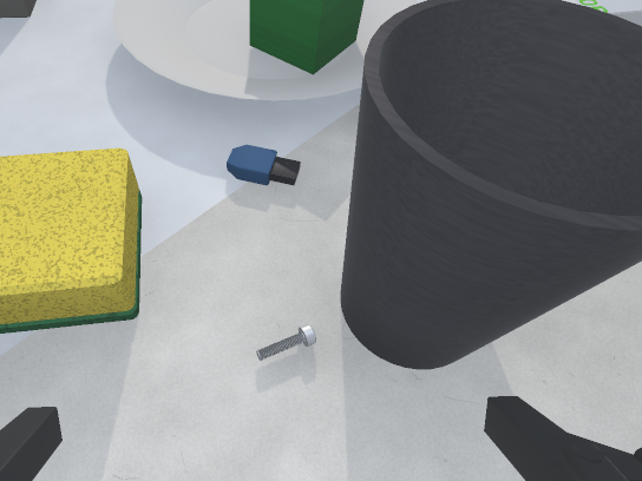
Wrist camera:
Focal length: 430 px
The separation between the fingertips and the USB stick at pixel x=261, y=165 measures 12 centimetres.
Centering the tool tip on the cup at pixel x=510, y=127 calls for a sideways translation of 7 centimetres to the right.
To face the plate at pixel x=223, y=50 head-on, the hand should translate 3 centimetres to the left and 13 centimetres up.
The distance from the camera to the bolt at pixel x=289, y=342 is 15 centimetres.
For the TCP to aim directly at the block at pixel x=305, y=26, the required in-plane correction is 2 centimetres to the right and 13 centimetres up.
The lateral and vertical move bringing the gripper in line with the sponge at pixel x=11, y=244 is 9 centimetres to the left and 3 centimetres up.
The end effector points straight at the point at x=262, y=473 after shifting 0 centimetres to the left and 3 centimetres down.
